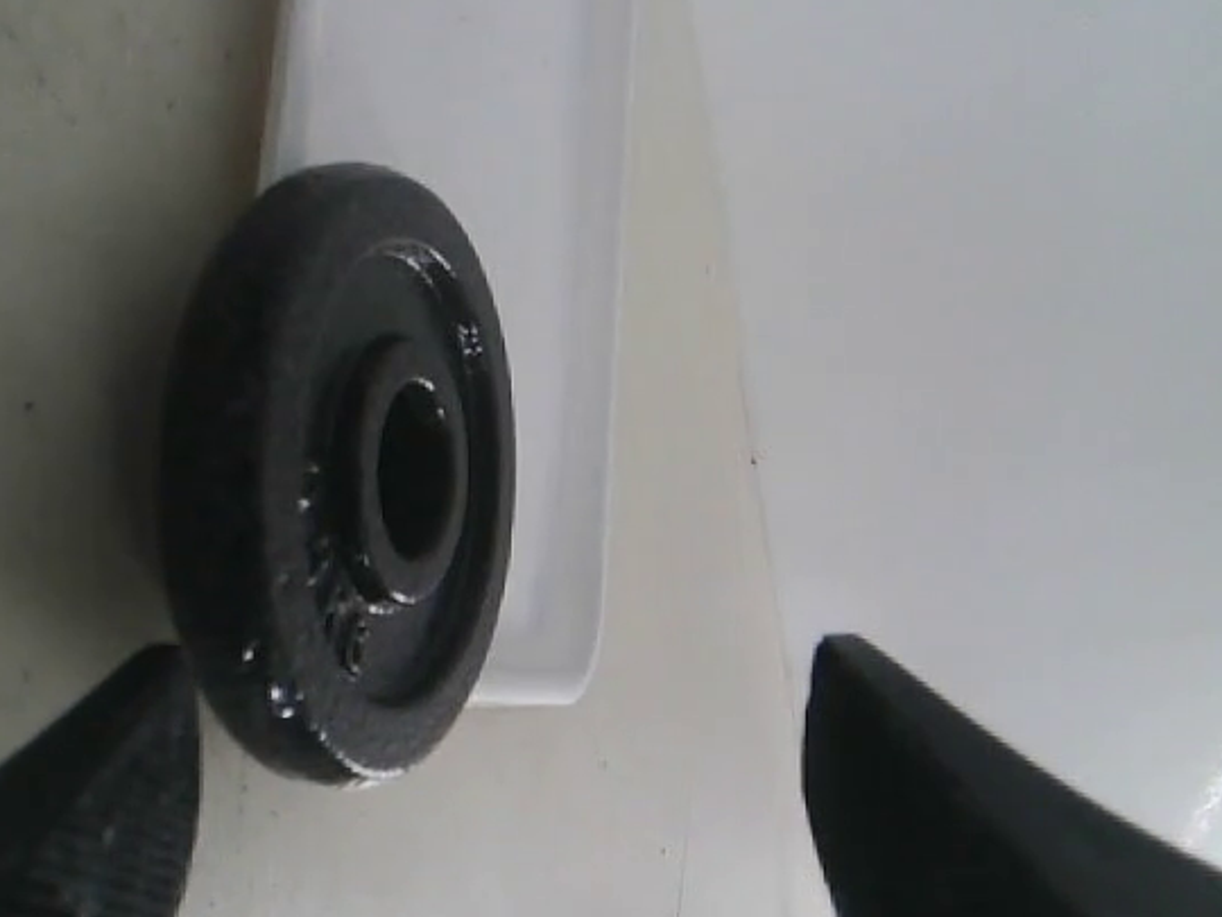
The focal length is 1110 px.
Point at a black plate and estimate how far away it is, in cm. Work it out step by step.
Position in the image: (351, 465)
Edge pixels: (337, 166), (337, 784)
Apparent size = 784 − 166 = 618 px
True size ≈ 8.3 cm
Depth = focal length × true size ÷ apparent size = 1110 × 8.3 ÷ 618 = 14.9 cm
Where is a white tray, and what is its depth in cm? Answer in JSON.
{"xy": [451, 80], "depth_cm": 24.3}
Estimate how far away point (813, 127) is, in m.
0.59
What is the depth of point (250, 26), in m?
0.17
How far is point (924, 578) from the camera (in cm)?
80.9
